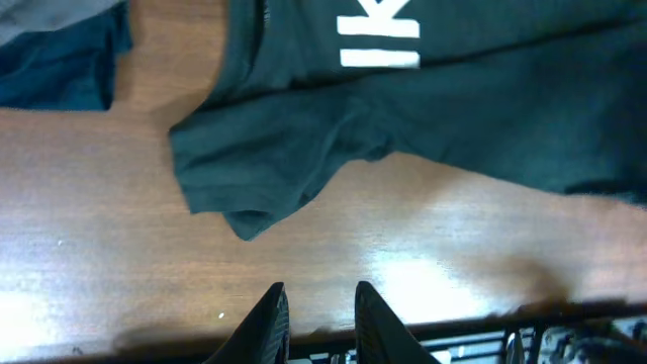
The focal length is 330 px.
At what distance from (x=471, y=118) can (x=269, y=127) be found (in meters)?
0.22

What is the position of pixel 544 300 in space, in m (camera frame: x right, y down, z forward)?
(0.297, 0.160, 0.439)

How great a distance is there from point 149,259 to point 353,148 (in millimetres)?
214

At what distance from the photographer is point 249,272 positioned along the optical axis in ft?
1.07

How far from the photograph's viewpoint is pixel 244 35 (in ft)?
0.94

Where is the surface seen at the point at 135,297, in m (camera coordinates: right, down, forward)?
(-0.175, 0.107, 0.303)

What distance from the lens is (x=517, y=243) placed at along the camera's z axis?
1.345 ft

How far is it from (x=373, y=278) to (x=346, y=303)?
0.04 meters

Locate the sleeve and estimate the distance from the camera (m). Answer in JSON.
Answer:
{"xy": [264, 173], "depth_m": 0.279}

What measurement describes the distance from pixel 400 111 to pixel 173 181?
227 millimetres

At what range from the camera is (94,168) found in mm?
275

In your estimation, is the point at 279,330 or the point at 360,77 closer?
the point at 279,330

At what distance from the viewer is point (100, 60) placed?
247mm

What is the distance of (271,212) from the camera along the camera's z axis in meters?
0.29

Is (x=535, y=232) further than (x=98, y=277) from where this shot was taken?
Yes

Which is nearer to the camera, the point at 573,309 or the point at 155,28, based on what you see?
the point at 155,28

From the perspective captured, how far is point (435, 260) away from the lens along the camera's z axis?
382 mm

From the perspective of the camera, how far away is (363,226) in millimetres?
350
